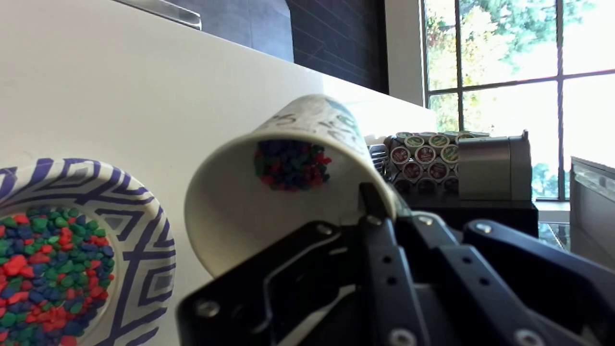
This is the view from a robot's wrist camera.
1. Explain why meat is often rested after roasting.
Resting lets the juices settle so that less liquid runs out when the meat is carved.
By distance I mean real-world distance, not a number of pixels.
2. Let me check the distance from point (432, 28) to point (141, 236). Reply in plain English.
~4517 mm
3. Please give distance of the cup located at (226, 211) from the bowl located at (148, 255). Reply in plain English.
I'd say 129 mm.
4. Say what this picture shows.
A dark gripper holds a white cup with small colourful pieces inside, next to a patterned dish filled with similar pieces on a white surface.
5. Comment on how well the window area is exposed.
The view through the window is very bright and partly washed out.
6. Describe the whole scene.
A black gripper is holding a tilted pale cup over a white counter, with red, green and blue pieces visible inside it. On the left is a blue-and-white patterned dish full of similar pieces. In the background are a rack of round-ended containers, a metallic object and a large paned window with greenery outside.
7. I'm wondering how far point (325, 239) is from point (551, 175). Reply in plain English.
Approximately 4464 mm.
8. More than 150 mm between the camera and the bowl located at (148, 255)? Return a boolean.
true
